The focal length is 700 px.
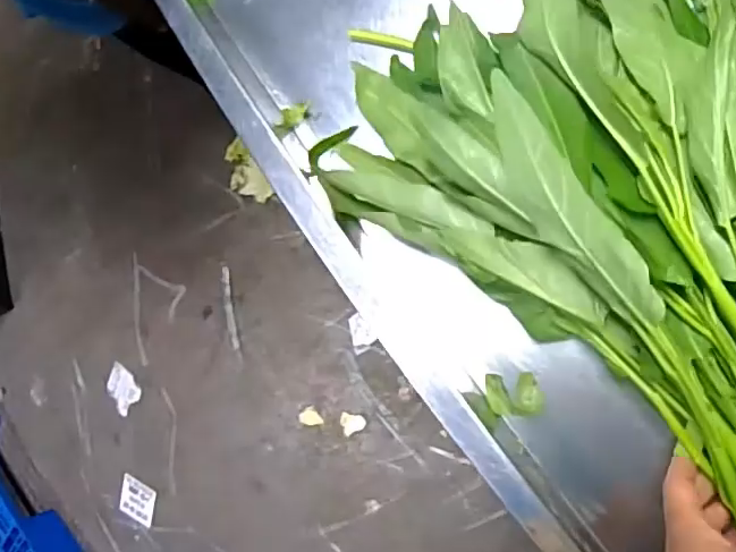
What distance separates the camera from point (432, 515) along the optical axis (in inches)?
49.57

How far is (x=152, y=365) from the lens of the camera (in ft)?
4.92

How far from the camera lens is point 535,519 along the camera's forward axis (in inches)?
15.05

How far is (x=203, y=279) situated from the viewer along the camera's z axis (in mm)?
1429

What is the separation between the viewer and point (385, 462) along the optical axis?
50.72 inches

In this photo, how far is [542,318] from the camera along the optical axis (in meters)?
0.38

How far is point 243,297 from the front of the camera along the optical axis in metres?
1.40
